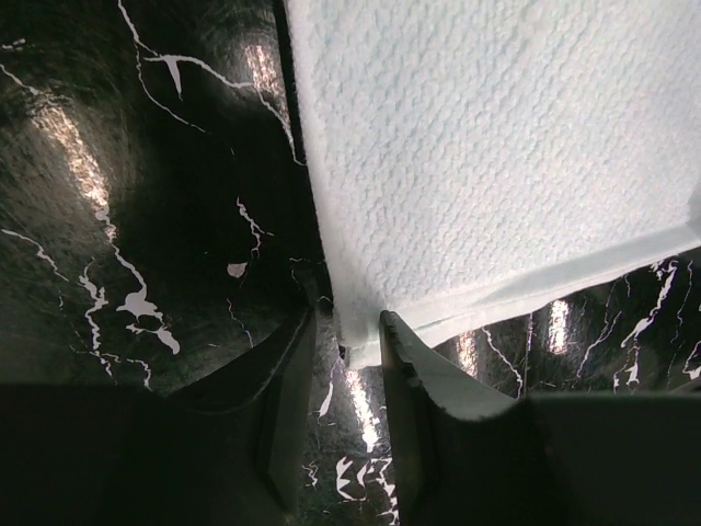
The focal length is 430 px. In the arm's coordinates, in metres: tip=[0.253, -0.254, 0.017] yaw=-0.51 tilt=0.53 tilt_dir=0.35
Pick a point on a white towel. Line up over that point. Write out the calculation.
White towel: pixel (502, 147)
Going straight down, the gripper lands at: (344, 318)
Offset right in the image ≈ 0.054 m
Offset up in the image ≈ 0.057 m
Image right, in the arm's axes = (cos(yaw), sin(yaw)) = (cos(-0.51), sin(-0.51)) = (0.873, -0.488)
Image up, in the arm's axes = (-sin(yaw), cos(yaw)) = (0.488, 0.873)
Move = offset right × image right + offset up × image up = 0.054 × (0.873, -0.488) + 0.057 × (0.488, 0.873) = (0.075, 0.023) m
Goal = tip + move = (0.253, -0.254) + (0.075, 0.023) = (0.328, -0.231) m
Distance to move = √(0.075² + 0.023²) = 0.078 m
Lined up already (within 0.02 m)? 0.078 ≥ 0.02, so no
